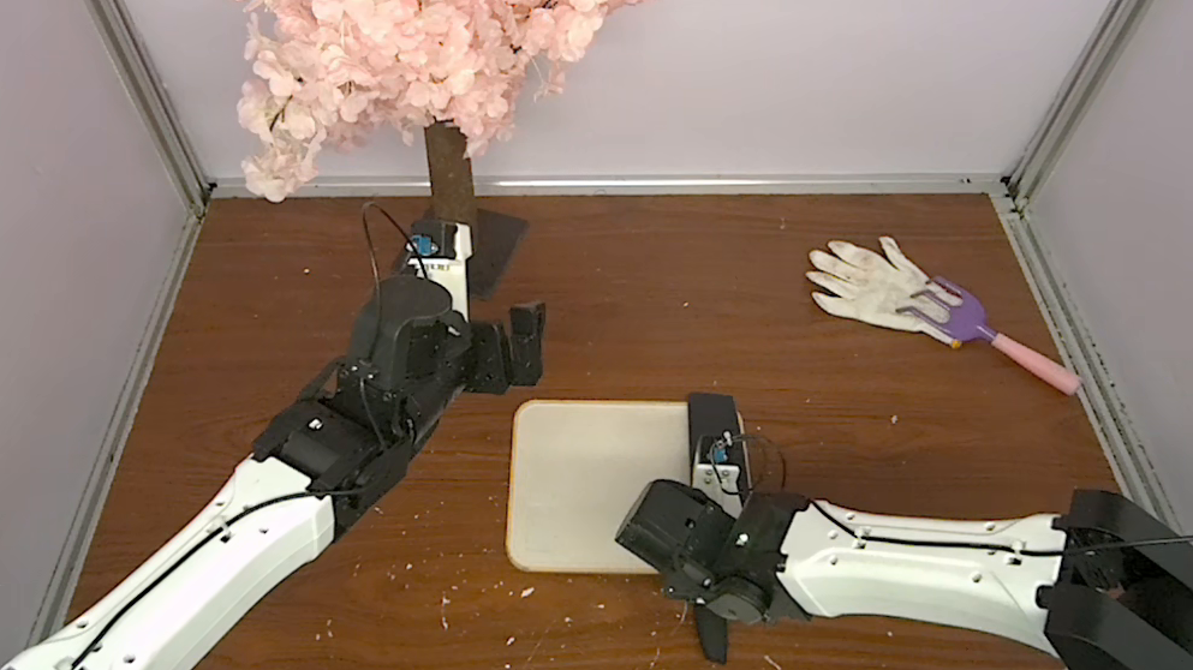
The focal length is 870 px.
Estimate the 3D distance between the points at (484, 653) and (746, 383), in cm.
42.2
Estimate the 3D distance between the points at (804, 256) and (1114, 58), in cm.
43.6
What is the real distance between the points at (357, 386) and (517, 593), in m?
0.384
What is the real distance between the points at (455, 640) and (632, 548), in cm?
26.3
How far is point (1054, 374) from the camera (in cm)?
102.4
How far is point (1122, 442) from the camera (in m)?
1.020
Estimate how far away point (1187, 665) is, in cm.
43.7
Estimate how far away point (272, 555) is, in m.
0.509
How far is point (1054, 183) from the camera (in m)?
1.217
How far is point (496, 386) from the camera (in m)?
0.712
